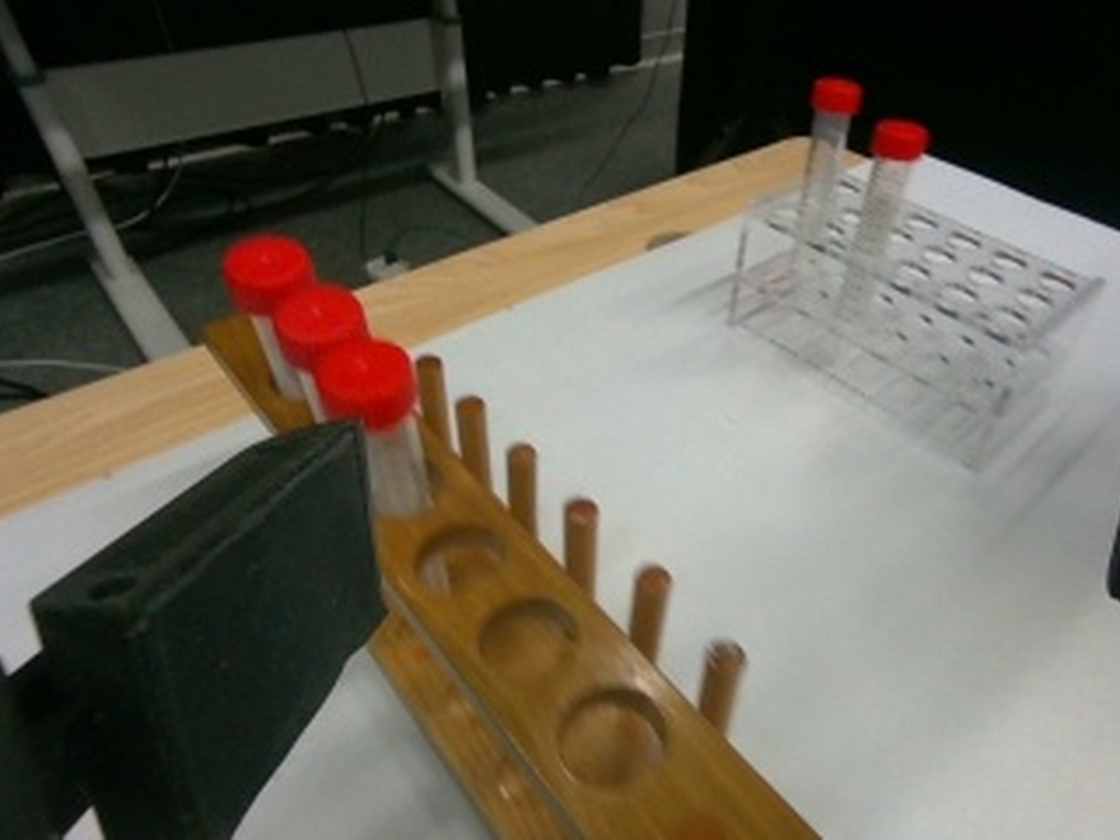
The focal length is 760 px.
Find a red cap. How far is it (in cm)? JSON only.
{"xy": [267, 260], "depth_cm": 19.6}
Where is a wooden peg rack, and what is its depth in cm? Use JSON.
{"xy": [582, 750], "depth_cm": 15.6}
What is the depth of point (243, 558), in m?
0.065
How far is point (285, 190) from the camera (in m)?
1.791
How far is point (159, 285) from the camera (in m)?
1.476
